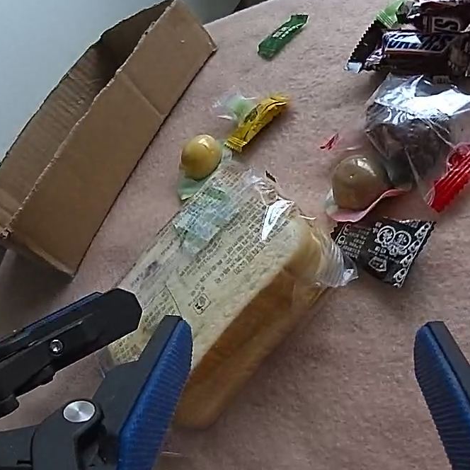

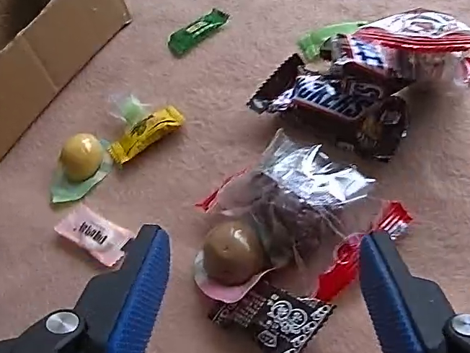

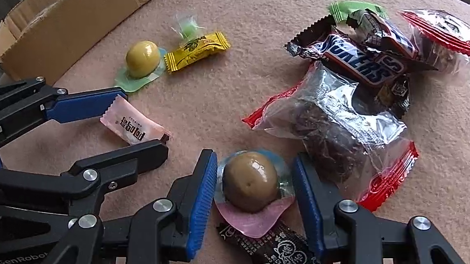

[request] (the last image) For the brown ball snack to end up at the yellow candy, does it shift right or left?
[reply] Left.
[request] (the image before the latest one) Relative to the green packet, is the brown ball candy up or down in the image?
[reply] Down.
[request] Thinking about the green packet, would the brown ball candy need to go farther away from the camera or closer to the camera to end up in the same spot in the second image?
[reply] Farther.
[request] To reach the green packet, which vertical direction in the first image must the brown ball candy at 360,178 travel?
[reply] Up.
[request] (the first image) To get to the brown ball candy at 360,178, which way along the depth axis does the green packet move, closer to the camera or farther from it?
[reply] Closer.
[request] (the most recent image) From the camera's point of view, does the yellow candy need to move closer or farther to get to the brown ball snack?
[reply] Closer.
